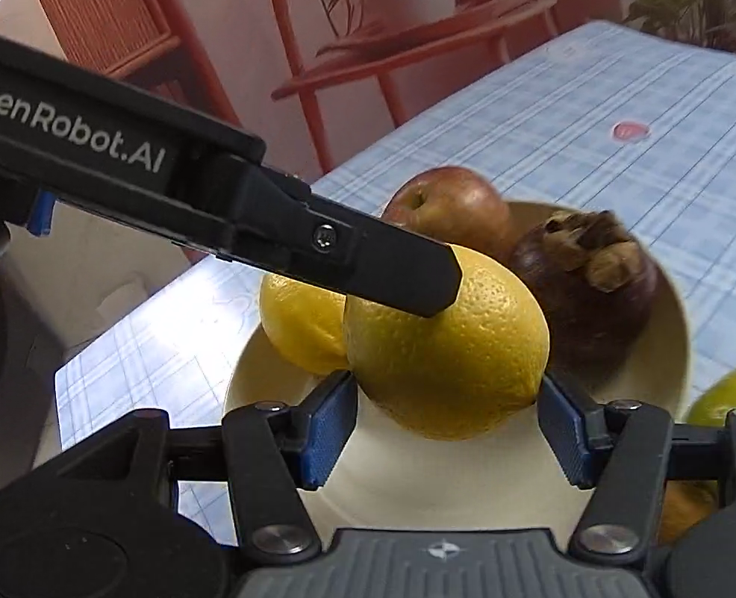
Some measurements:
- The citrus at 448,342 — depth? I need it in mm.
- I'd estimate 123 mm.
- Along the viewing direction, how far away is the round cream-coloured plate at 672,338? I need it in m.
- Its depth is about 0.184 m.
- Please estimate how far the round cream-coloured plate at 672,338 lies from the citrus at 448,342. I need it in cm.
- 11.2 cm or so.
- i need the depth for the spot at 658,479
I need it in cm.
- About 6.8 cm.
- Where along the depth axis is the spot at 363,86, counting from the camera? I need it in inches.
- I'd estimate 31.9 in.
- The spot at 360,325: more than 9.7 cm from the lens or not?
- yep
